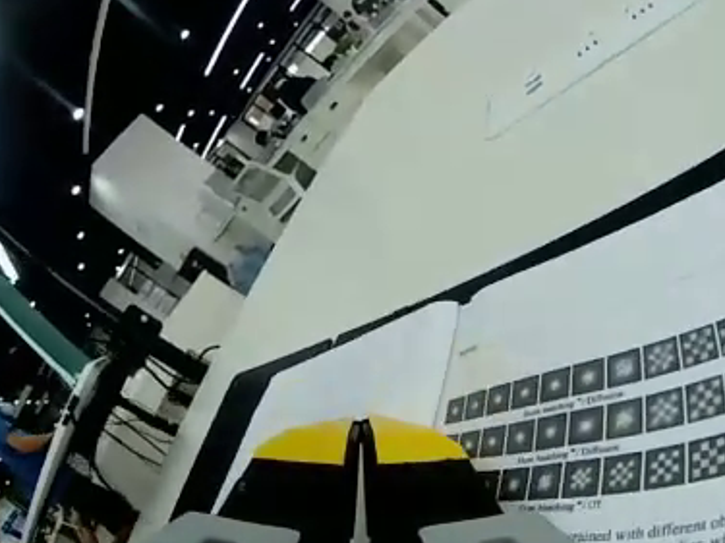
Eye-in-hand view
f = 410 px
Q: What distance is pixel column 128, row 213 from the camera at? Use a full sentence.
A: The distance from the camera to pixel column 128, row 213 is 407.8 cm.
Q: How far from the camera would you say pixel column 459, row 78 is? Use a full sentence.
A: The depth at pixel column 459, row 78 is 35.5 cm.
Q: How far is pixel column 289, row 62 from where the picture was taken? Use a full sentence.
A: In this image, the depth of pixel column 289, row 62 is roughly 509.4 cm.
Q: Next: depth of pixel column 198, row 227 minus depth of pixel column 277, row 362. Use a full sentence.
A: Compared with pixel column 277, row 362, pixel column 198, row 227 is farther from the lens by 381.2 cm.
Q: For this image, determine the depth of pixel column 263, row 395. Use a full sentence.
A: Measured from the camera, pixel column 263, row 395 is 28.2 cm away.
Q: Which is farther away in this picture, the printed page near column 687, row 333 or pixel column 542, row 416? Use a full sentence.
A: Depth comparison of the printed page near column 687, row 333 and pixel column 542, row 416: the farther is pixel column 542, row 416.
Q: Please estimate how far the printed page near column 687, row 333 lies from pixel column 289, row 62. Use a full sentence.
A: The printed page near column 687, row 333 and pixel column 289, row 62 are 590.5 cm apart.
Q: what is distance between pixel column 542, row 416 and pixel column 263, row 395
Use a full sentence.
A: A straight line from pixel column 542, row 416 to pixel column 263, row 395 would be 23.1 cm long.
